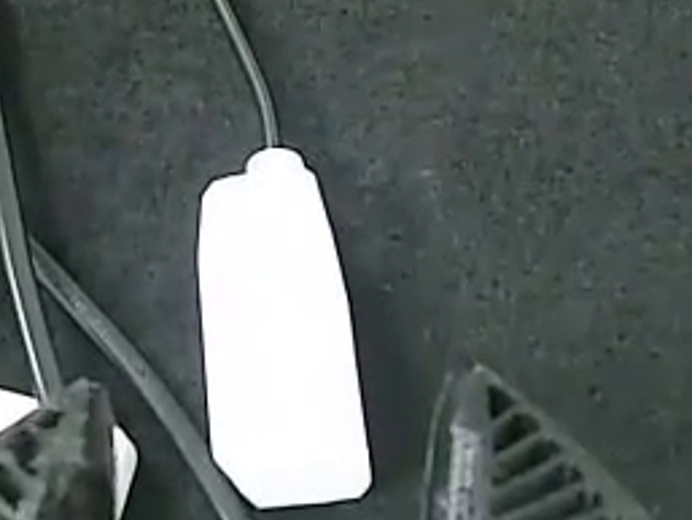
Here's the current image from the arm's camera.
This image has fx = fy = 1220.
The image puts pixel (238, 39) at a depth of 22 centimetres.
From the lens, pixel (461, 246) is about 21 centimetres away.
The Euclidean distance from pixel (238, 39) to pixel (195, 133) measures 2 centimetres.
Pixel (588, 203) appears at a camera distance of 21 centimetres.
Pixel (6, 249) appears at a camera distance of 21 centimetres.
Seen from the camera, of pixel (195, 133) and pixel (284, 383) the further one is pixel (195, 133).
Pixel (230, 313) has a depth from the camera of 18 centimetres.
